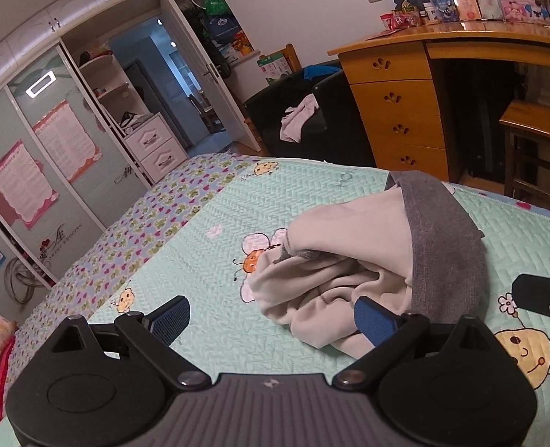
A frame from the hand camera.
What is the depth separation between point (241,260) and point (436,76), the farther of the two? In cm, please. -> 22.5 centimeters
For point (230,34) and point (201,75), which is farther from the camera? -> point (201,75)
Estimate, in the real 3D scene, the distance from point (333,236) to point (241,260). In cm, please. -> 26.2 centimeters
